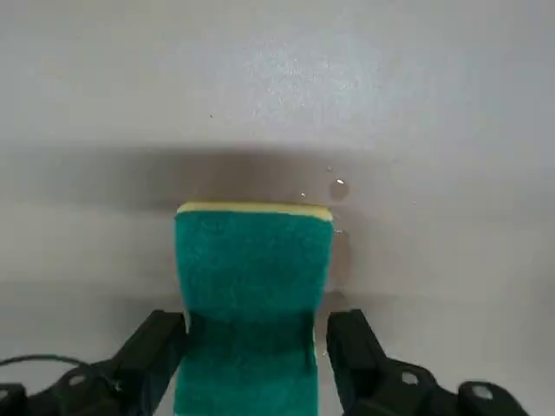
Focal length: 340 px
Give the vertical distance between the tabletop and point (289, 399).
3.3 cm.
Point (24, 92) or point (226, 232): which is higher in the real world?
Point (226, 232).
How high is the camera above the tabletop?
16.4 cm.
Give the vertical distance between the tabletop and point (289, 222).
3.2 cm.
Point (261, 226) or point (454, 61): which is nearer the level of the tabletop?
Point (454, 61).
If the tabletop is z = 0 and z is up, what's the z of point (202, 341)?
3.0 cm.
